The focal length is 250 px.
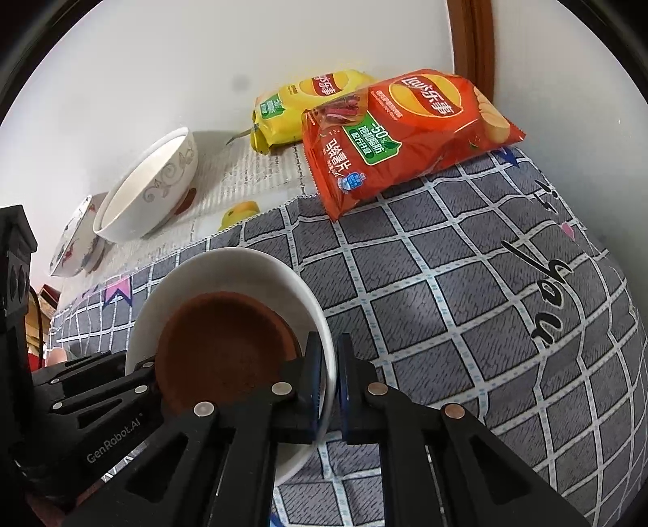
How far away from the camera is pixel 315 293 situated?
0.541 ft

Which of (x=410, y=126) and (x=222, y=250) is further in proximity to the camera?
(x=410, y=126)

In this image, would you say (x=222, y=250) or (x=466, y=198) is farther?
(x=466, y=198)

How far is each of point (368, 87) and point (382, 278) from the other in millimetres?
165

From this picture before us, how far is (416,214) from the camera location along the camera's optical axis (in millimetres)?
180

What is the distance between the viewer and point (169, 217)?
0.875 ft

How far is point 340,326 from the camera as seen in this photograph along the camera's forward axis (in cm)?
15.0

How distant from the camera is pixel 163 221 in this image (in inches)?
10.32

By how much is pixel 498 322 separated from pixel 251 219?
204 millimetres

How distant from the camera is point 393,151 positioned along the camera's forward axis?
155 mm

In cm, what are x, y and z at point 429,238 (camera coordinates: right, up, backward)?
(7.0, 2.6, -16.5)

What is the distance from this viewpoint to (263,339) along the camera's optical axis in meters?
0.11

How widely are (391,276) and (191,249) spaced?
186 millimetres

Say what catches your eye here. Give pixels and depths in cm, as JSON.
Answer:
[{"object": "brown bowl", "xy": [219, 341], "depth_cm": 11.4}, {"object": "red chip bag", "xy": [405, 134], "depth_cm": 15.5}, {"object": "yellow bag", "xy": [300, 106], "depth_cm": 23.0}, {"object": "large white bowl", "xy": [150, 187], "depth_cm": 20.4}]

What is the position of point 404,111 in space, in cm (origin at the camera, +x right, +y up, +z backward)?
(5.9, 13.0, -15.9)

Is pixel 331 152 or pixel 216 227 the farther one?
pixel 216 227

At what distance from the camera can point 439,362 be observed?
0.12 m

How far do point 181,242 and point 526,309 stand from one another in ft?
0.97
